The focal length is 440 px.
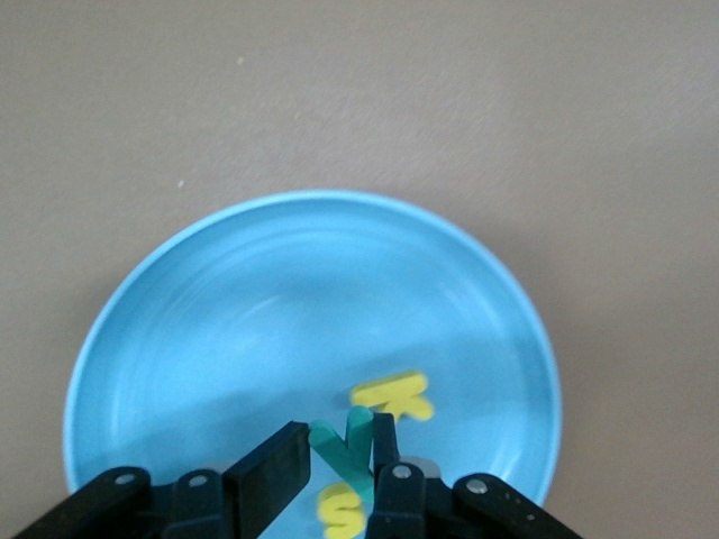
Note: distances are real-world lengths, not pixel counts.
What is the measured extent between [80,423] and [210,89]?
0.14 metres

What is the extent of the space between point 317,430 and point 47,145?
15.7 cm

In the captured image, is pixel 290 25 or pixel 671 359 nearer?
pixel 290 25

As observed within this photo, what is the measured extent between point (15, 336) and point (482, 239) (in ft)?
0.68

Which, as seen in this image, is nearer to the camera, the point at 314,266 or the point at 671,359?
the point at 314,266

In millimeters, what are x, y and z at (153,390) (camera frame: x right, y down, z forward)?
(-86, 48, 178)

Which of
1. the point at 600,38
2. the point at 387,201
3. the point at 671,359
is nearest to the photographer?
the point at 387,201

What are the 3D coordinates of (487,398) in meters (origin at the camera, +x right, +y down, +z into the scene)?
(0.056, 0.056, 0.197)

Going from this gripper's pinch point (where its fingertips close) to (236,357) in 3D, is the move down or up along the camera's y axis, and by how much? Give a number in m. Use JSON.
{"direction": "up", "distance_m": 0.027}

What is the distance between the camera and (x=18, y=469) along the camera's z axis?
0.19 m

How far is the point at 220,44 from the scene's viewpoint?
0.590 feet

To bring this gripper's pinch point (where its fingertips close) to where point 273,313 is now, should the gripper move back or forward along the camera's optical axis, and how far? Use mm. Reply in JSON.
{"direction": "forward", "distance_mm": 22}

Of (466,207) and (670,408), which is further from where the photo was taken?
(670,408)

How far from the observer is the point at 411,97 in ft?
0.63

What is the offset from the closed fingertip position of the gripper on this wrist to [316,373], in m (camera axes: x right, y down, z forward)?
(-0.010, -0.019, 0.026)

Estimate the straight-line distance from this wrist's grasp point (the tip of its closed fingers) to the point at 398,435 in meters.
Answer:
0.04

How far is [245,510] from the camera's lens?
9.4 centimetres

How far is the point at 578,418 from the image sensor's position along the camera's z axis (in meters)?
0.22

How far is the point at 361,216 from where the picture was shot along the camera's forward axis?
0.580 feet

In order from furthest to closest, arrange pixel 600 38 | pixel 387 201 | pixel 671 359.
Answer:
pixel 671 359, pixel 600 38, pixel 387 201

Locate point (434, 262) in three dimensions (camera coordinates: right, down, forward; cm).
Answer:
(3.0, -0.5, 18.5)

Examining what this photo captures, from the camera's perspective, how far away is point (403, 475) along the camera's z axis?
0.12 meters

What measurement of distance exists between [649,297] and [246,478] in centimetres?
20.4

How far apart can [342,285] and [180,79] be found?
10.9 cm

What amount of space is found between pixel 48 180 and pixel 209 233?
0.07 m

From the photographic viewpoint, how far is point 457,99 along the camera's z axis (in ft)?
0.64

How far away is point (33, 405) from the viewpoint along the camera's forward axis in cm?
18.4
